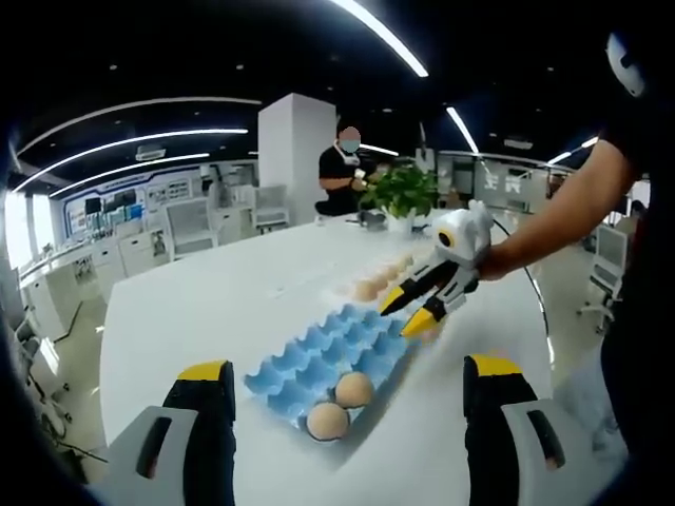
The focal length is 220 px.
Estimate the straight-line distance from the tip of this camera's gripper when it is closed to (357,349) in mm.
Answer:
180

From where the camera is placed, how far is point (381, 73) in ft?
8.820

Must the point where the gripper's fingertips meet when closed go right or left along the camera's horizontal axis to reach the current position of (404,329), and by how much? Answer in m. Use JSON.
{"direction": "right", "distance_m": 0.075}

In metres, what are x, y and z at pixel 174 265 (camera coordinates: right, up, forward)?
(-0.667, -0.031, 0.685)

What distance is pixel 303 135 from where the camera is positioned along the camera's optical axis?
10.565 feet

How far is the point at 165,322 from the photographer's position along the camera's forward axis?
35.8 cm

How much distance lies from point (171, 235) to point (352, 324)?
191.4cm

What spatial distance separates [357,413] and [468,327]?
0.274 meters

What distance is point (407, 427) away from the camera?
0.190 meters

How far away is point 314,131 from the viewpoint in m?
3.338

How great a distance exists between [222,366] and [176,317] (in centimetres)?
43.6

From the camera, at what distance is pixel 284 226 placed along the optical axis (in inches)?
115.75

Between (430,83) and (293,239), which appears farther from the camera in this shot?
(430,83)

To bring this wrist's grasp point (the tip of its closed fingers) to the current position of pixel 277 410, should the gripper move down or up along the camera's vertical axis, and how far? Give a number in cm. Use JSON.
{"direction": "down", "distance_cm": 11.7}

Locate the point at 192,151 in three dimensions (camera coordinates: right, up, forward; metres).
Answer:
(-4.623, 3.183, 5.011)

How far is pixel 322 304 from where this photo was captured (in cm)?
45.8

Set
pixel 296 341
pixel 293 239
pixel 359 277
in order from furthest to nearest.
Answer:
pixel 293 239 > pixel 359 277 > pixel 296 341

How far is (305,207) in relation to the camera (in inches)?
140.09

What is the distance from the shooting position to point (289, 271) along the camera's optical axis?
62.6 cm

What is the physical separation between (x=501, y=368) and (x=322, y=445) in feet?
0.659

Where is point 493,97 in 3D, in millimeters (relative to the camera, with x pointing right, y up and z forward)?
(2700, 2934, 2645)

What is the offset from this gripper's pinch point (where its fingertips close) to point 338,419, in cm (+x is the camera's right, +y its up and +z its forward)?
(-0.5, -10.2, 4.7)

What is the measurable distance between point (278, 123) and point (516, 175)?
5792 millimetres

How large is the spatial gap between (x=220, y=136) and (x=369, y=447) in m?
6.519

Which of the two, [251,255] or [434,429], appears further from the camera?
[251,255]

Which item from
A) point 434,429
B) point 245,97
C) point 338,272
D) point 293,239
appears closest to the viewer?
point 434,429

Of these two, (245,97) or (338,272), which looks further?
(245,97)
